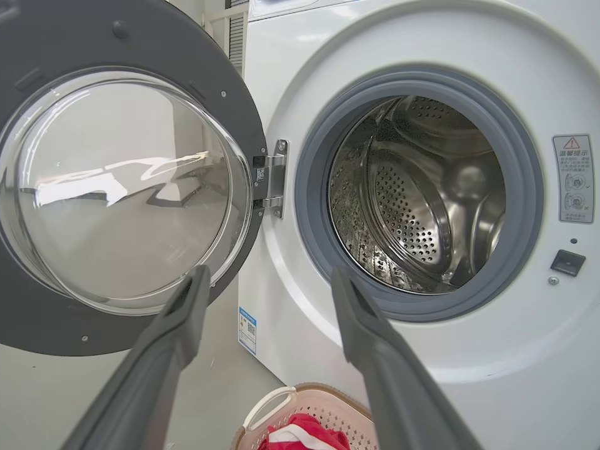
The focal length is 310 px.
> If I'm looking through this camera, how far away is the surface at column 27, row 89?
about 0.314m
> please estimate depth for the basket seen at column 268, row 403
about 0.477m
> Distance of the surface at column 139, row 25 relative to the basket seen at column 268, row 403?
about 0.566m
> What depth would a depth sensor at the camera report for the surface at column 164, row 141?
about 0.412m
